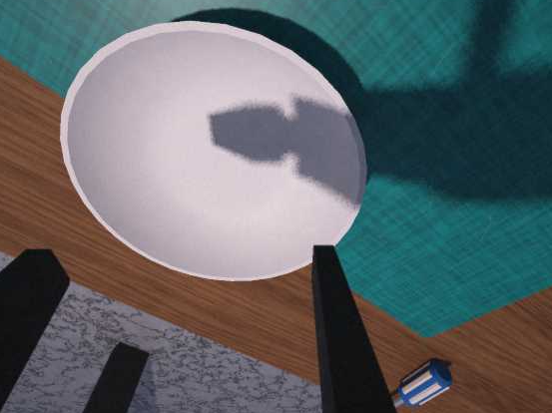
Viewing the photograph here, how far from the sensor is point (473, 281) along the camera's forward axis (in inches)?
9.18

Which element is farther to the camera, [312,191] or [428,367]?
[428,367]

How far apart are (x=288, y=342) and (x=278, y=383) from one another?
2.005 meters

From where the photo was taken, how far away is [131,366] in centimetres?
180.0

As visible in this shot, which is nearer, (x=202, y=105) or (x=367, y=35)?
(x=367, y=35)

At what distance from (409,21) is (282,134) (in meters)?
0.075

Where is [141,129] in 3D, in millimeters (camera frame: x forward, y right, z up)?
(165, -69, 40)

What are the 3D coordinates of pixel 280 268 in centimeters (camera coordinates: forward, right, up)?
(19.4, 0.3, -3.7)

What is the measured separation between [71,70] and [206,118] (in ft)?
0.221

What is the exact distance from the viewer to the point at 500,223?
19.8 centimetres

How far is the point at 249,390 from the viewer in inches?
84.39

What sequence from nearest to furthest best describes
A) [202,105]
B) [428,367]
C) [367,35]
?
[367,35] → [202,105] → [428,367]

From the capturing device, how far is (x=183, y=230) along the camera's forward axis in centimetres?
20.0

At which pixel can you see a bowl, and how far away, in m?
[213, 151], 0.174 m

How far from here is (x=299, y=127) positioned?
15.9 centimetres

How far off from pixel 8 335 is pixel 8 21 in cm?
14.2

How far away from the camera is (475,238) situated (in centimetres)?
20.7

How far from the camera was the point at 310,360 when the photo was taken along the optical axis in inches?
12.63

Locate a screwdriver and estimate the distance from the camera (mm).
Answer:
[423,384], 300 mm
